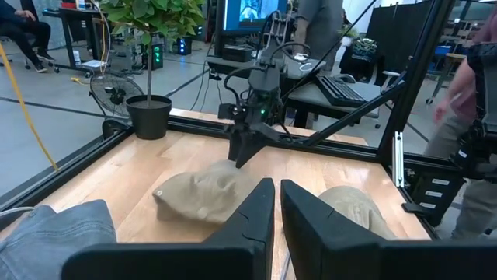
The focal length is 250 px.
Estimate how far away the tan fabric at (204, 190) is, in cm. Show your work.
Real size ≈ 10.0 cm
Opposite edges: (199, 171), (214, 222)
Apparent size = √((214 − 199)² + (222 − 171)²) = 53 px
Distance from the camera = focal length × real size ÷ apparent size = 250 × 10.0 ÷ 53 = 47.2 cm
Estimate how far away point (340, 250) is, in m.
0.05
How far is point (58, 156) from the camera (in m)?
2.09
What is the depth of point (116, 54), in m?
4.47
